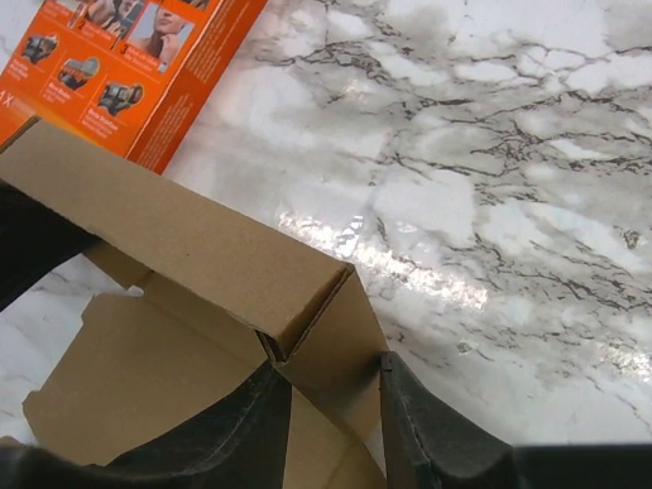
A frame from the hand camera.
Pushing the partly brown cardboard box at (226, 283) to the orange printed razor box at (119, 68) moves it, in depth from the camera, farther
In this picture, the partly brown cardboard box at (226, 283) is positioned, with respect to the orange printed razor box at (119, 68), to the right.
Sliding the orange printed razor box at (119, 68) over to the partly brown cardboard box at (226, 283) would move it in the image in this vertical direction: down.
